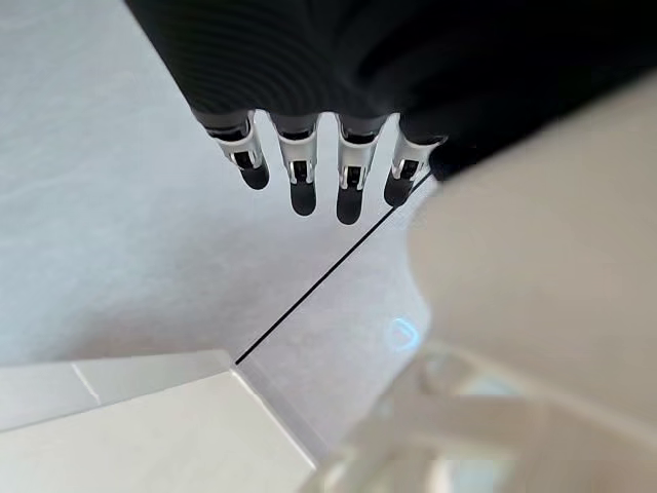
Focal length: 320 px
I'm wondering how far the surface at [442, 179] is from the surface at [200, 195]. (in cm) A rough figure will do. Answer in JSON. Answer: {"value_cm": 43}
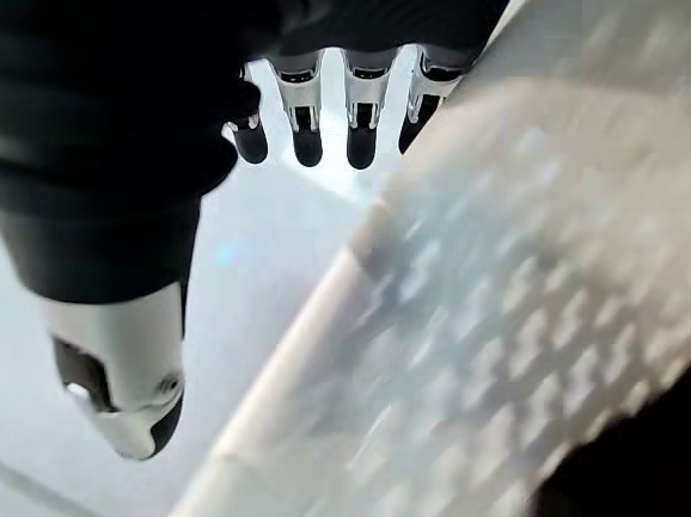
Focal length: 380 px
I'm wondering how far the surface at [489, 174] is from the surface at [254, 431]. (in cm) A rough figure will do. Answer in JSON. Answer: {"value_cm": 8}
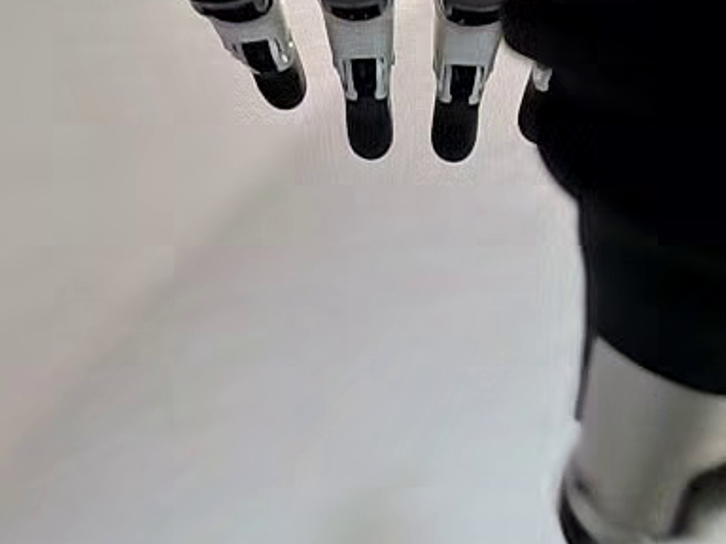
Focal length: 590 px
I'm wondering how far the surface at [411, 335] is from the surface at [594, 367]. (in cm) A rough figure will do. Answer in JSON. Answer: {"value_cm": 66}
